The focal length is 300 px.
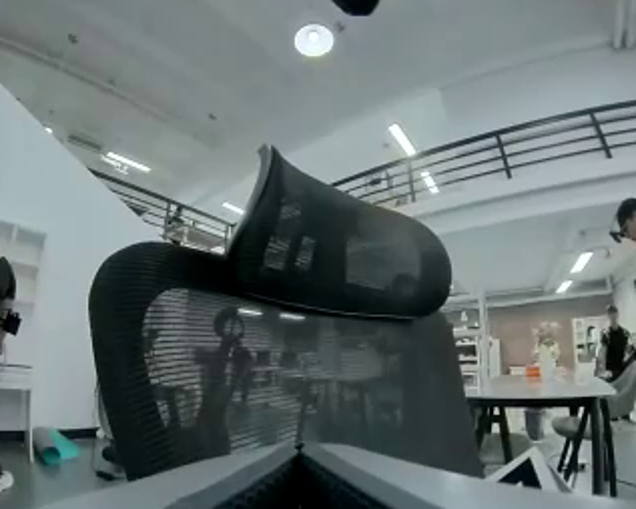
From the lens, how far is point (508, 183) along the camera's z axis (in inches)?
128.71

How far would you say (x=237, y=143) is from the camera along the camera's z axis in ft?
18.756

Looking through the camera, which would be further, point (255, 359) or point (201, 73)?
point (201, 73)

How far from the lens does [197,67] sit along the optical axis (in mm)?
4334

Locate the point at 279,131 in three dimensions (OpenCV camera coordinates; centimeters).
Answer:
(-66.7, -225.1, 538.7)

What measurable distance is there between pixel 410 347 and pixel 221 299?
28.9cm

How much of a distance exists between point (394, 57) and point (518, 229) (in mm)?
2885

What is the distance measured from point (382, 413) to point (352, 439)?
0.066 metres

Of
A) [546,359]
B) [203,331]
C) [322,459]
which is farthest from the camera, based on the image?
[546,359]

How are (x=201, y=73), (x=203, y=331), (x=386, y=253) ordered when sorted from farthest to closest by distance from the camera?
1. (x=201, y=73)
2. (x=386, y=253)
3. (x=203, y=331)

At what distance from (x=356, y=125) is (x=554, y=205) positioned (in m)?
3.256

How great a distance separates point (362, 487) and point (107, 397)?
0.511 feet

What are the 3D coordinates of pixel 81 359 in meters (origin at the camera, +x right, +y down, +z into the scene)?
(-2.133, 0.881, 2.149)

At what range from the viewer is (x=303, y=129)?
5.274 metres

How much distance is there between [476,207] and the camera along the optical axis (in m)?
3.530

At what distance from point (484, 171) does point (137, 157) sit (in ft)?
20.530

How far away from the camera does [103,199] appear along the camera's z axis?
265.5 cm

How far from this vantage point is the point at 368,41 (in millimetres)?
3903

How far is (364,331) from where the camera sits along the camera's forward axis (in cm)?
36.4

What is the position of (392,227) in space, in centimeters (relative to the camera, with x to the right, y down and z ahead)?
(10.1, -3.8, 41.3)

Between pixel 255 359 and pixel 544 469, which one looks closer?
pixel 544 469

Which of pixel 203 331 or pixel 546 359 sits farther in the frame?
pixel 546 359

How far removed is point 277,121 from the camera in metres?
5.205
